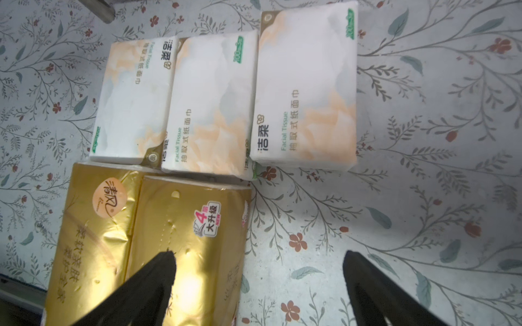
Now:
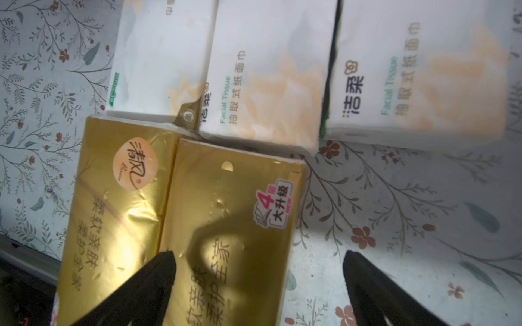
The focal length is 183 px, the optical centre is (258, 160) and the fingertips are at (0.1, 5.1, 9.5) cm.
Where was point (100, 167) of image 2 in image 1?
[83, 202]
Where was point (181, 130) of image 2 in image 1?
[145, 169]
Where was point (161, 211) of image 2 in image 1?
[130, 232]
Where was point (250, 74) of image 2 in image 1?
[194, 126]
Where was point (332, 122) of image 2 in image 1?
[253, 156]
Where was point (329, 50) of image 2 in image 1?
[250, 106]
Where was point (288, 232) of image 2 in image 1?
[218, 240]
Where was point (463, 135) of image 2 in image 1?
[331, 161]
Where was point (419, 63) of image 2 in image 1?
[299, 116]
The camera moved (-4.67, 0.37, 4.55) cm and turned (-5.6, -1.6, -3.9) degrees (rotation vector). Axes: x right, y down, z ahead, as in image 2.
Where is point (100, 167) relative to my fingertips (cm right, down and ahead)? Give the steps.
In image 1: (83, 202)
Lens distortion: small
Without the rotation = (83, 202) rotated by (5.6, 1.6, 3.9) degrees = (93, 171)
Disparity in x = 93 - 100 = -7 px, too small to triangulate
Estimated depth ≈ 12.4 cm
Right of the camera = (x - centre x) × depth / focal length = (100 - 258) × 12.4 / 183 = -10.7 cm
Down from the camera = (y - centre y) × depth / focal length = (167 - 160) × 12.4 / 183 = 0.5 cm
Offset = (right, down, depth) - fingertips = (-10.7, 0.5, 12.4) - (0.1, 5.1, 9.5) = (-10.8, -4.6, 2.9) cm
If I closed now, would that point be between the fingertips? no
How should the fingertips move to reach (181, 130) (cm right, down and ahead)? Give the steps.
In image 1: (145, 169)
Lens distortion: small
Without the rotation = (145, 169) rotated by (5.6, 1.6, 3.9) degrees = (152, 144)
Disparity in x = 152 - 181 = -29 px
Pixels from centre = 152 - 258 = -106 px
Depth = (focal length × move right - pixels from centre × move ahead) / disparity = (183 × (-4.67) - (-106) × 4.55) / (-29) = (-854.61 - (-482.3)) / (-29) = -372.31 / (-29) = 12.8 cm
Right of the camera ≈ -5.5 cm
Down from the camera ≈ -1.9 cm
Offset = (right, down, depth) - fingertips = (-5.5, -1.9, 12.8) - (0.1, 5.1, 9.5) = (-5.6, -7.0, 3.3) cm
If I closed now, would that point be between the fingertips? no
